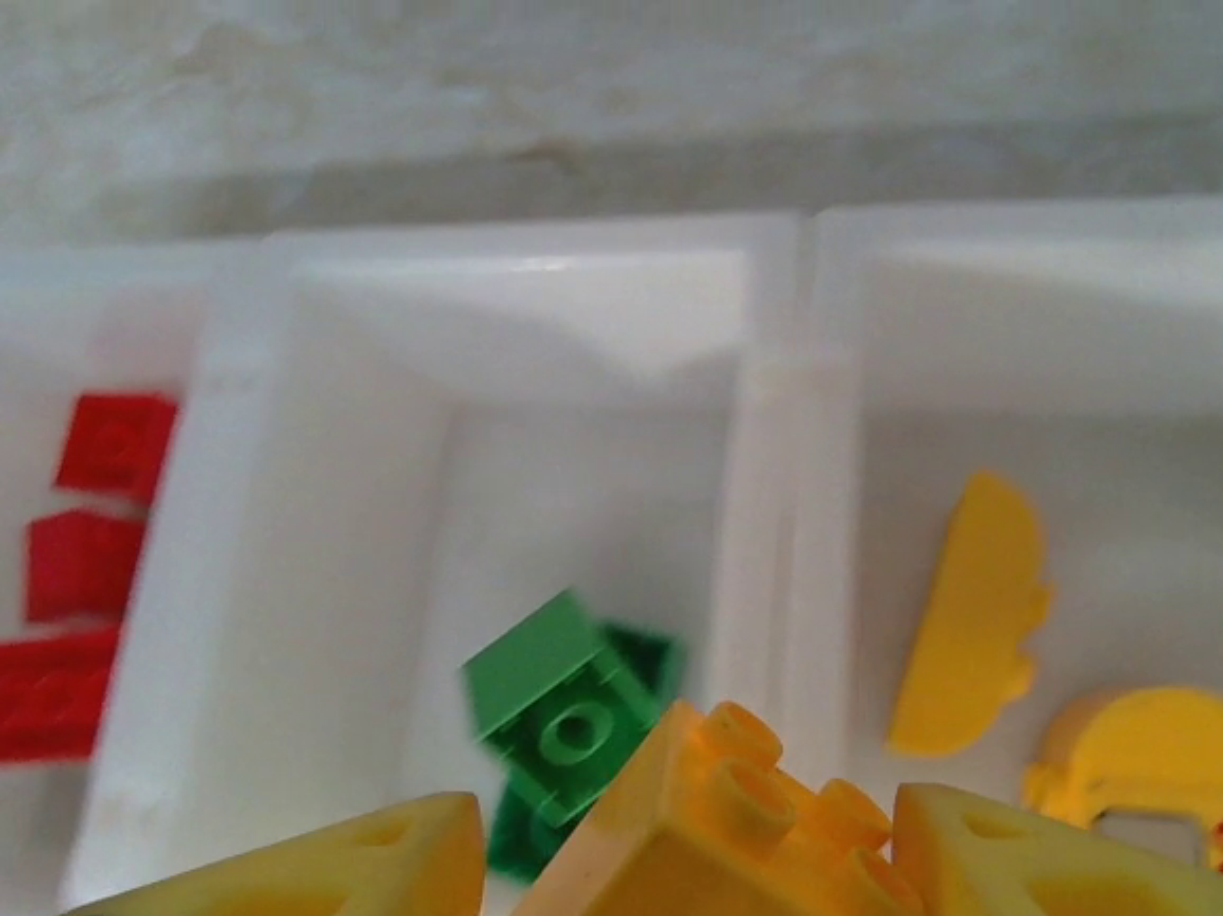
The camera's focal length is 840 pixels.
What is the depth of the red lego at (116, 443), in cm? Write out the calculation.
Physical span ~ 3.1 cm
Edge pixels: (104, 492), (129, 393)
Span in the image = sqrt((129 - 104)**2 + (492 - 393)**2) = 102 px
Depth = focal length * physical span / span in the image = 840 * 3.1 / 102 = 25.5 cm
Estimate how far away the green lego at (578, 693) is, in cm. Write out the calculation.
Physical span ~ 3.2 cm
Edge pixels: (500, 755), (623, 658)
Span in the image = sqrt((623 - 500)**2 + (755 - 658)**2) = 157 px
Depth = focal length * physical span / span in the image = 840 * 3.2 / 157 = 17.1 cm
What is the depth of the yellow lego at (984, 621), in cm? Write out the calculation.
Physical span ~ 5.7 cm
Edge pixels: (945, 753), (1023, 494)
Span in the image = sqrt((1023 - 945)**2 + (753 - 494)**2) = 270 px
Depth = focal length * physical span / span in the image = 840 * 5.7 / 270 = 17.7 cm
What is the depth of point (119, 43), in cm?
33.2
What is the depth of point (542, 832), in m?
0.19
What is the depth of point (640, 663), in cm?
19.9
